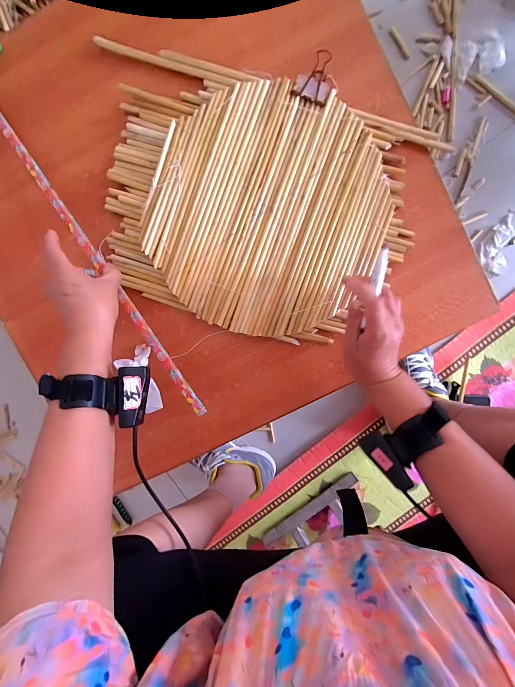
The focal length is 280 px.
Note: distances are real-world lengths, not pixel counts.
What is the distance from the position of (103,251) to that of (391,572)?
0.520m

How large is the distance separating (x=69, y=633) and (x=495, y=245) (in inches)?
34.85

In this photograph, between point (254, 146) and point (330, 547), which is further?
point (254, 146)

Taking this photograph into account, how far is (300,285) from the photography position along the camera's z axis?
0.411 metres

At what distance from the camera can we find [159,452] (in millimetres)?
456

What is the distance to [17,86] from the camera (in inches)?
16.55

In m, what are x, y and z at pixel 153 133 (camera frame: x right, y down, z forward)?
(-0.150, -0.303, 0.411)

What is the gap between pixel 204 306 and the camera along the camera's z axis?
423mm

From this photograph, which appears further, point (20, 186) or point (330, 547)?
point (20, 186)

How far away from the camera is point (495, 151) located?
0.620 meters

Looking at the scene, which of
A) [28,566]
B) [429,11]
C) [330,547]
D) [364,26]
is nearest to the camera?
[28,566]

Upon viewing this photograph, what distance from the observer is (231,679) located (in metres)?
0.186

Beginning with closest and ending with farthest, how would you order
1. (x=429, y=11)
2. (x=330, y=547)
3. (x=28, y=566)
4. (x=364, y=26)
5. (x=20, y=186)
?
(x=28, y=566) → (x=330, y=547) → (x=364, y=26) → (x=20, y=186) → (x=429, y=11)

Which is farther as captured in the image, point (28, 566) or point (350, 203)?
point (350, 203)

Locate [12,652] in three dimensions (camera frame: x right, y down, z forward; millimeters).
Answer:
(-155, 195, 179)

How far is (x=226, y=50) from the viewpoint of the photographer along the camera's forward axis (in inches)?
15.71

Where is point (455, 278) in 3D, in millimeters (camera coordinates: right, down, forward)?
(295, -97, 423)

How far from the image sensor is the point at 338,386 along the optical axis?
1.453ft

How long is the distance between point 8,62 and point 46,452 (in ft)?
1.835

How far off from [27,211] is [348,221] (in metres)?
0.492

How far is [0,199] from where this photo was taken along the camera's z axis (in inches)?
17.36

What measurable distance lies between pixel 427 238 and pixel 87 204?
515 mm
